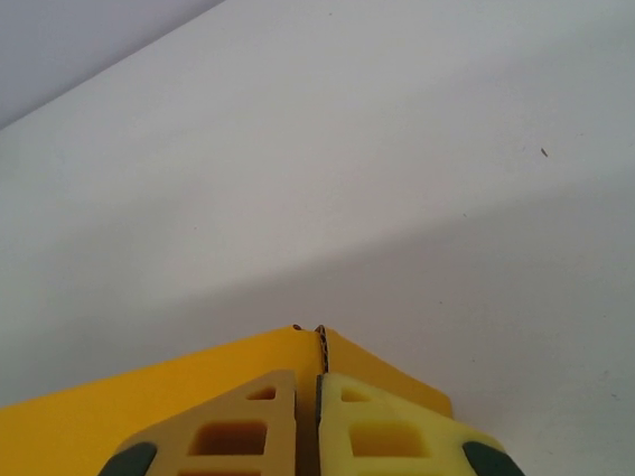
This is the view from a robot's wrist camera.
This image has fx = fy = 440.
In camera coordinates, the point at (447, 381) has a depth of 0.180 m.
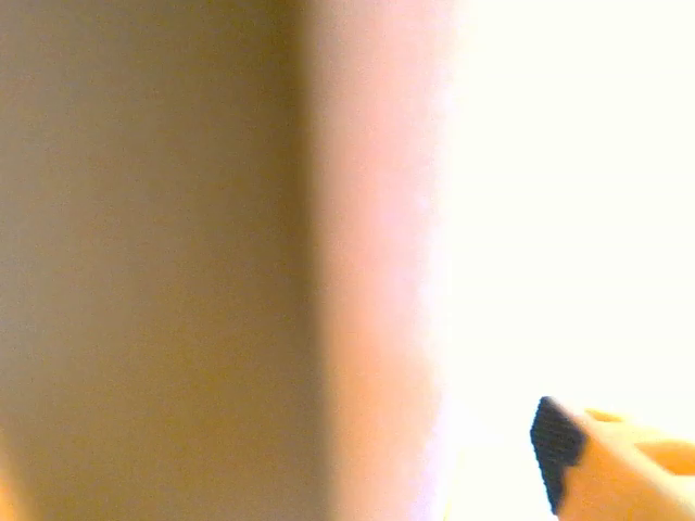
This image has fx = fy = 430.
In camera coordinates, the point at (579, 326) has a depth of 0.275 m.
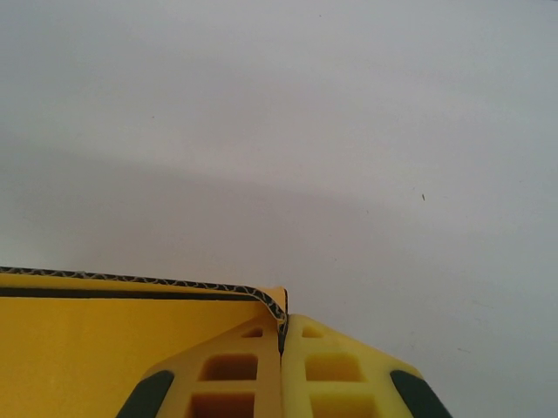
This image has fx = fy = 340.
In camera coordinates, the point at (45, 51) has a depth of 0.303 m.
